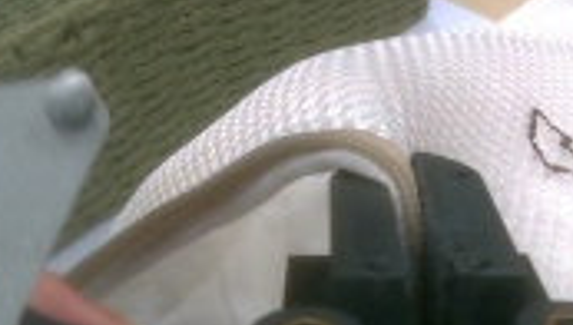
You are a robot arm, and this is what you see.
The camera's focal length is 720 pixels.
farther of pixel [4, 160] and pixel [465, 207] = pixel [465, 207]
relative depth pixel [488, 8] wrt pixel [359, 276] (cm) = 42
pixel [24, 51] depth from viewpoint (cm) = 29
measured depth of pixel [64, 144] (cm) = 7
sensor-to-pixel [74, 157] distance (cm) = 8
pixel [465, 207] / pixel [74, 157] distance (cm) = 5
